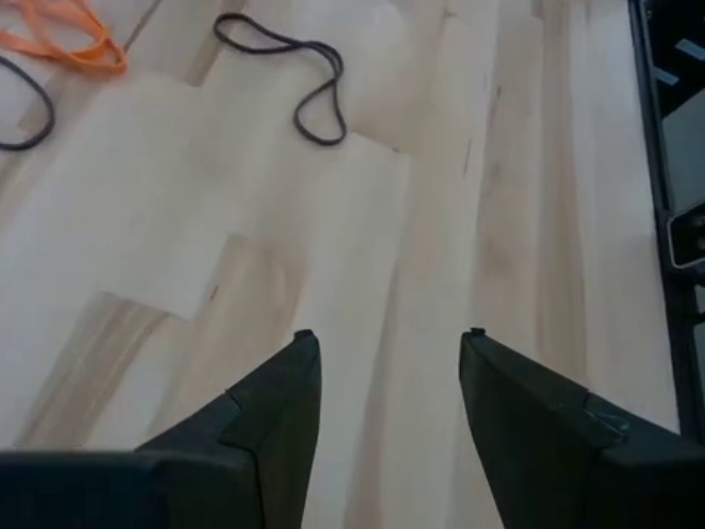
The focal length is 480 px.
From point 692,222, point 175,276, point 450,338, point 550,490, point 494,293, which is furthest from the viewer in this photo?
point 692,222

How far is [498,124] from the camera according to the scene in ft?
1.098

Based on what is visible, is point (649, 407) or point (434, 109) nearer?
point (649, 407)

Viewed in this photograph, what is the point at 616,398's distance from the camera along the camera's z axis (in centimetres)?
26.7

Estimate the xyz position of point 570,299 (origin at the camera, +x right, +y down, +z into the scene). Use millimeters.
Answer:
(132, 21, 288)

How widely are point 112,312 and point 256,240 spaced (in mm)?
73

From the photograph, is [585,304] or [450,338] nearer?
[450,338]

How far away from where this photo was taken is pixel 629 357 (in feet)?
0.928

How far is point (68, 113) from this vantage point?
236 mm

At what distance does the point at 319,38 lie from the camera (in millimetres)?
315

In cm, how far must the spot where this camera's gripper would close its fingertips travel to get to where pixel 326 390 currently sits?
11.8

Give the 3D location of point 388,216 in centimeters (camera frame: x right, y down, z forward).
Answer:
(2.0, -2.7, 27.1)

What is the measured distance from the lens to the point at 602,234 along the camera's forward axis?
12.60 inches

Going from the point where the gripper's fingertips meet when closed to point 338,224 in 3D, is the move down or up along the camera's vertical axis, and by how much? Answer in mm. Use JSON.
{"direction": "up", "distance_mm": 42}

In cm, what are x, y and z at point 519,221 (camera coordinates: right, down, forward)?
(10.5, -2.7, 30.1)

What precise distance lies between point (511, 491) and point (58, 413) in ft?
0.577

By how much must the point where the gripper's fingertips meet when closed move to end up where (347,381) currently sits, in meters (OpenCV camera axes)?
(-0.012, 0.035, 0.114)

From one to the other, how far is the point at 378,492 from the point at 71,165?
20.8 cm

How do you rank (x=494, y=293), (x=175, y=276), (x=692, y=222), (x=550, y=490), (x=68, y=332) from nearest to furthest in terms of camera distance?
1. (x=550, y=490)
2. (x=68, y=332)
3. (x=175, y=276)
4. (x=494, y=293)
5. (x=692, y=222)

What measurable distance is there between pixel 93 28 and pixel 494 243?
0.259 m

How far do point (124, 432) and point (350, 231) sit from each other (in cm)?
14.3

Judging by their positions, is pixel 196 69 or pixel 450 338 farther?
pixel 196 69

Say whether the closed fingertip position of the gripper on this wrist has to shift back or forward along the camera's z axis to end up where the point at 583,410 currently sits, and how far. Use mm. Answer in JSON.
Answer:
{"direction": "back", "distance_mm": 41}

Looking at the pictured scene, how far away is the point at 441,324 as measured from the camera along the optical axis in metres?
0.252

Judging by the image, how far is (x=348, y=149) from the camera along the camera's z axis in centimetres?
28.2

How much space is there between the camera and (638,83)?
417 millimetres

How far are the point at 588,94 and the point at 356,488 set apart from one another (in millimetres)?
350
